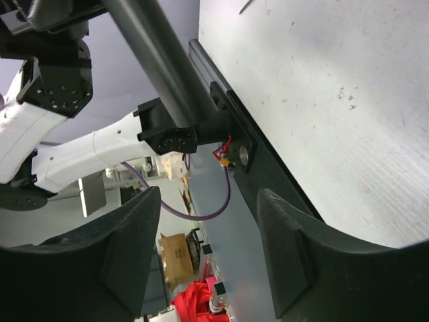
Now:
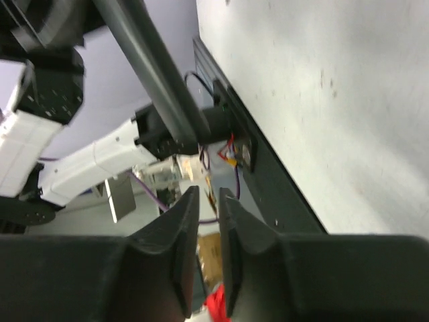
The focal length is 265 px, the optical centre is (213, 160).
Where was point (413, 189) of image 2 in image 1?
[419, 187]
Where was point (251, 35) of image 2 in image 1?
[265, 47]
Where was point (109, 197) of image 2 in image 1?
[80, 191]
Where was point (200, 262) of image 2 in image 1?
[162, 263]
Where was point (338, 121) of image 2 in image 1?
[353, 130]
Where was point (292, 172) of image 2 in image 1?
[295, 173]
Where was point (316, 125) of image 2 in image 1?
[328, 132]
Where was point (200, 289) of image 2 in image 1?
[159, 290]
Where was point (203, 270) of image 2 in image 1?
[165, 272]
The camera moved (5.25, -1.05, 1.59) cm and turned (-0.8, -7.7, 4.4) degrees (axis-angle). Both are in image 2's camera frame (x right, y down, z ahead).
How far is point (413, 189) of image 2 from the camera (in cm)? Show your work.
Same point in image 1: (419, 187)
Lens distortion: small
With the camera's turn undone = (419, 187) rotated by (0.8, 7.7, -4.4) degrees = (485, 167)
Parallax in x = 485 − 413 = 72 px
Pixels from centre = 485 − 213 = 272 px
Depth = (focal length × move right − pixels from centre × move ahead) / parallax = (265 × 5.25 − 272 × 1.59) / 72 = (1391.25 − 432.48) / 72 = 958.77 / 72 = 13.3 cm
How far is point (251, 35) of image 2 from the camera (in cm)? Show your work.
Same point in image 1: (265, 47)
Lens distortion: small
With the camera's turn undone = (265, 47) rotated by (0.8, 7.7, -4.4) degrees = (294, 33)
Parallax in x = 294 − 251 = 43 px
Pixels from centre = 294 − 213 = 81 px
Depth = (focal length × move right − pixels from centre × move ahead) / parallax = (265 × 5.25 − 81 × 1.59) / 43 = (1391.25 − 128.79) / 43 = 1262.46 / 43 = 29.4 cm
